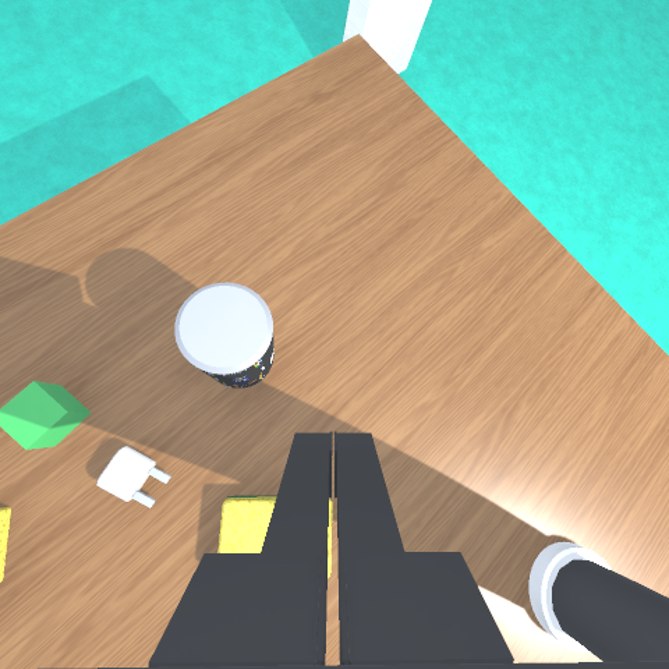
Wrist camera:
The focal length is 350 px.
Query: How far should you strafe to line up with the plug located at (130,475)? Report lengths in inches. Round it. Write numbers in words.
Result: Seven inches to the left
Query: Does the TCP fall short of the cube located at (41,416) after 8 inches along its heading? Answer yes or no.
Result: No
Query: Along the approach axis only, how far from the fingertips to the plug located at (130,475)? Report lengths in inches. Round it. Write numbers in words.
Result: Six inches
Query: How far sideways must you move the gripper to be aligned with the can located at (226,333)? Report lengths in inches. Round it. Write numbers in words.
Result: Three inches to the left
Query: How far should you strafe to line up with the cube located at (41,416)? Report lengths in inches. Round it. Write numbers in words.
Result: Nine inches to the left
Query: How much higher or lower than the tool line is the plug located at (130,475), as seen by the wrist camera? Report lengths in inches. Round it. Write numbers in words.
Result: Four inches down
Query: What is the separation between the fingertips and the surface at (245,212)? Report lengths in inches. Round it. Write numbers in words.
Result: Thirteen inches
